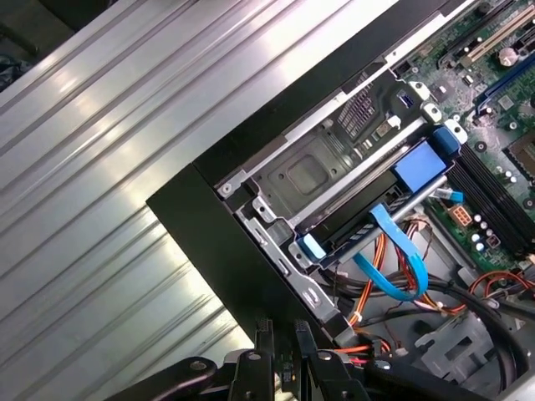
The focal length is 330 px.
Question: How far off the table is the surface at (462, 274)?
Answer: 0.6 in

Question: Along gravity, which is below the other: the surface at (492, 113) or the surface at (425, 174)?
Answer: the surface at (492, 113)

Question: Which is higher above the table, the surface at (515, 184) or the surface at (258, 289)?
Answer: the surface at (258, 289)

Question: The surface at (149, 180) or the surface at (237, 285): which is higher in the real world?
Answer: the surface at (237, 285)

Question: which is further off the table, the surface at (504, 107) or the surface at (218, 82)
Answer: the surface at (504, 107)

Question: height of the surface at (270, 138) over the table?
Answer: 7.0 in

